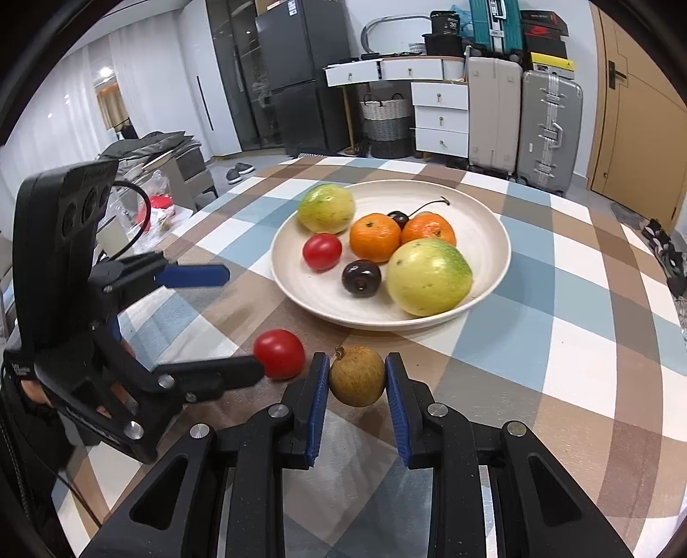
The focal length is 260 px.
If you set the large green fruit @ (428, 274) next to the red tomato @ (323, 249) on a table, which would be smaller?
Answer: red tomato
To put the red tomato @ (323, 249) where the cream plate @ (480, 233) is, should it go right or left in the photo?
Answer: right
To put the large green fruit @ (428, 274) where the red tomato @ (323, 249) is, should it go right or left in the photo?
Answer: left
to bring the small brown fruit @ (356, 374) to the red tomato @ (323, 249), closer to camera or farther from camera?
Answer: farther
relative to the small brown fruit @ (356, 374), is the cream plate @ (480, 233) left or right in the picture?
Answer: right
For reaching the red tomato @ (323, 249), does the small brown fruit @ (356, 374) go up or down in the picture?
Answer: up
